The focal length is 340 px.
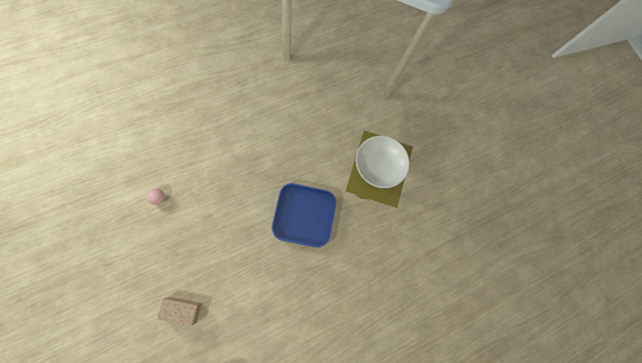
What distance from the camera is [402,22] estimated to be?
51.60 inches

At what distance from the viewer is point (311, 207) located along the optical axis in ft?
3.614

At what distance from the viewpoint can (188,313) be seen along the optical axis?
0.945m

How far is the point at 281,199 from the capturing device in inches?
43.24

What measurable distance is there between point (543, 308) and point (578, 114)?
0.745 m

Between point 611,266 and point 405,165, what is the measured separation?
87.0 centimetres

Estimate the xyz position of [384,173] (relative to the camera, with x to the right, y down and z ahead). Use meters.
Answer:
(0.179, -0.023, 0.945)

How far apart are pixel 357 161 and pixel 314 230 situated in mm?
295

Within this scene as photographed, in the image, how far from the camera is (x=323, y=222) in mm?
1093

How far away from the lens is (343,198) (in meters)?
1.122

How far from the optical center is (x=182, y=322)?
0.938 m

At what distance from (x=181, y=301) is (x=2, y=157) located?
0.724 metres

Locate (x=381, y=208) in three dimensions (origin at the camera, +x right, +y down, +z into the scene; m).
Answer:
(0.202, 0.090, 1.126)

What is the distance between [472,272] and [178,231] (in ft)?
3.116

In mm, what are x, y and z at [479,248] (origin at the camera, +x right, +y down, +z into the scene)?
(530, 224, 1126)

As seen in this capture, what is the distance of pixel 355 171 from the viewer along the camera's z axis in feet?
3.092

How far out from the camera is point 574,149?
1.251 m

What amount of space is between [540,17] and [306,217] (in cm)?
126.6
